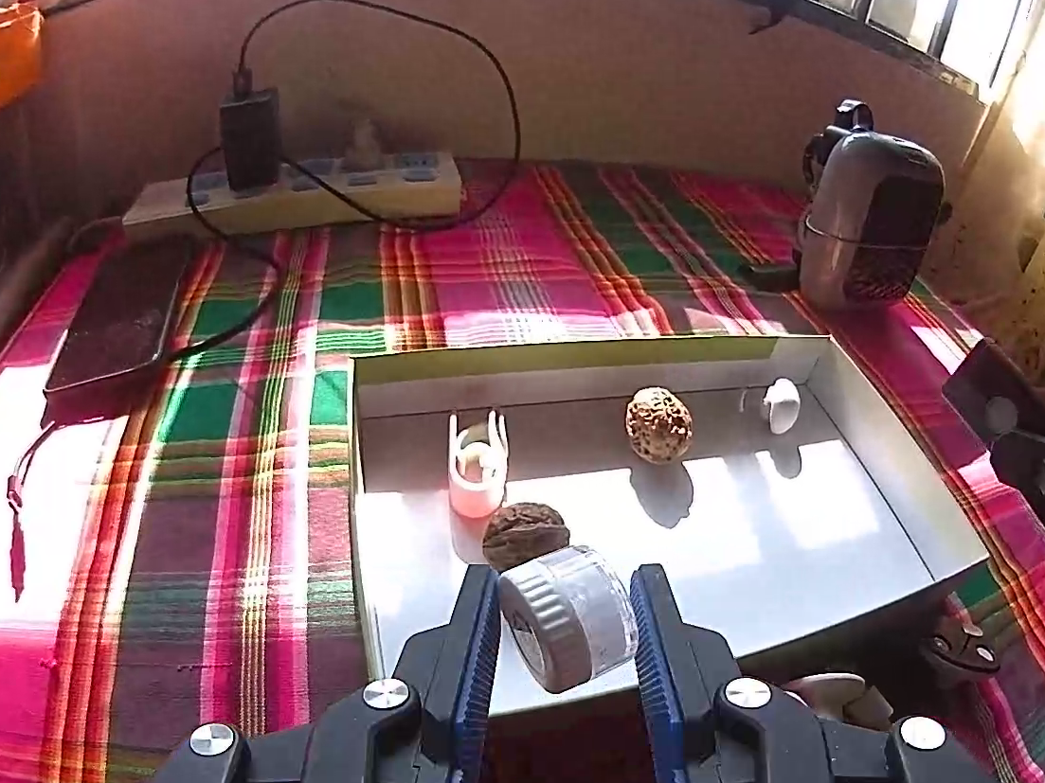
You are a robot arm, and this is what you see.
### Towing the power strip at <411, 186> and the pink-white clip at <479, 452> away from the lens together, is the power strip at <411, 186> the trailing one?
no

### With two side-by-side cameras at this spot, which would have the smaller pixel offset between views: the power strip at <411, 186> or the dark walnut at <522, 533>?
the power strip

